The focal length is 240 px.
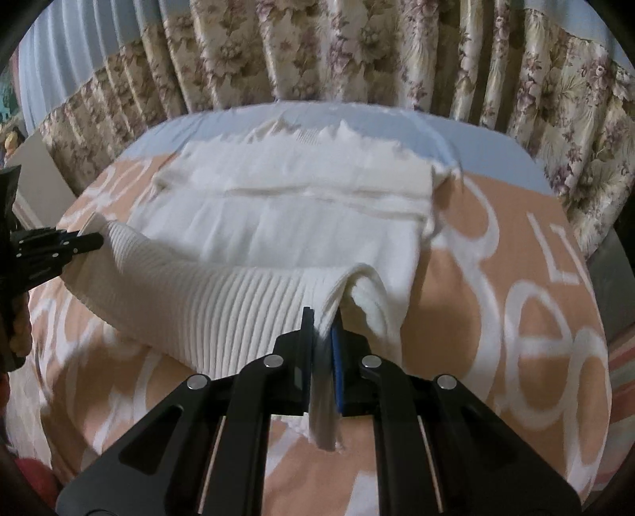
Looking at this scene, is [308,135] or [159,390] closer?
[159,390]

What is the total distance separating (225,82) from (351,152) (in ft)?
2.09

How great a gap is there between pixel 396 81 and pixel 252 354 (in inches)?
30.35

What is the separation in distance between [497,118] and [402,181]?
56.6 cm

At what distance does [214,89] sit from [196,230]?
0.67 m

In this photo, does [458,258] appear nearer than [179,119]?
Yes

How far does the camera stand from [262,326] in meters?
0.13

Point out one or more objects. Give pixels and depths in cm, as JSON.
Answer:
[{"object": "ribbed hem", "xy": [218, 302], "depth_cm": 14.0}, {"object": "curtain", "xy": [357, 48], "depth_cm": 47.5}, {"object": "bedspread", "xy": [516, 298], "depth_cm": 17.7}, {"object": "sweater", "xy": [298, 214], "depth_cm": 25.9}]

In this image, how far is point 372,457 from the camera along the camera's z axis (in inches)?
4.68

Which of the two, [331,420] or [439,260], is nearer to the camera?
[331,420]

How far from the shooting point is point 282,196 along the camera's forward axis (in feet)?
0.92

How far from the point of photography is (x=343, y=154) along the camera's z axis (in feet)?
1.04

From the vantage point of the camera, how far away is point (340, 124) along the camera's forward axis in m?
0.38

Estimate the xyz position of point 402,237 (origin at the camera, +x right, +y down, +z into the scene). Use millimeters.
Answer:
(80, -15, 223)

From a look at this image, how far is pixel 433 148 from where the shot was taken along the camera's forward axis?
34.4 centimetres

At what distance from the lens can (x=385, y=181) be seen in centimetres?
26.3

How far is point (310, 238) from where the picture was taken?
23.7 cm

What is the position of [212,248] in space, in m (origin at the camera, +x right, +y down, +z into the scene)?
(-0.109, -0.005, 0.238)
